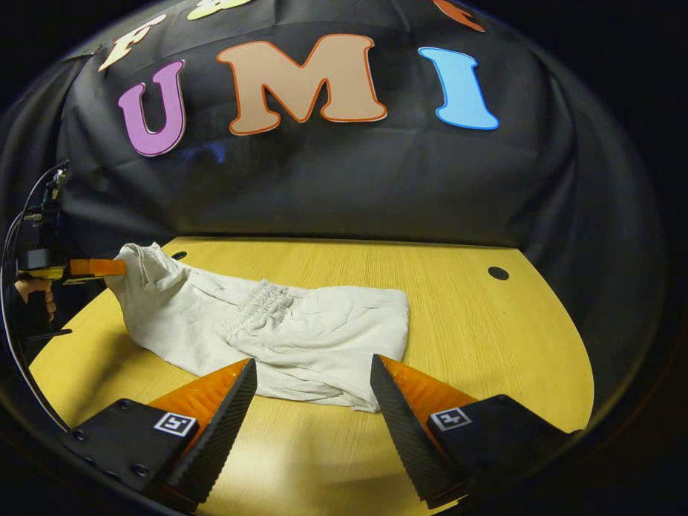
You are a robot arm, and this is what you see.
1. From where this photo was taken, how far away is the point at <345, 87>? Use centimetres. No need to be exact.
41cm
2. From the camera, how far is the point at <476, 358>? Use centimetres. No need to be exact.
29cm
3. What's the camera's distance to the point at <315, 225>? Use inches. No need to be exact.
25in
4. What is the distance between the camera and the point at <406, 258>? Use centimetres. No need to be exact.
57cm
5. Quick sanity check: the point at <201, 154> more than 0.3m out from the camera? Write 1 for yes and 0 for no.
1
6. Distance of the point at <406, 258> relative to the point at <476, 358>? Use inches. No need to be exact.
13in
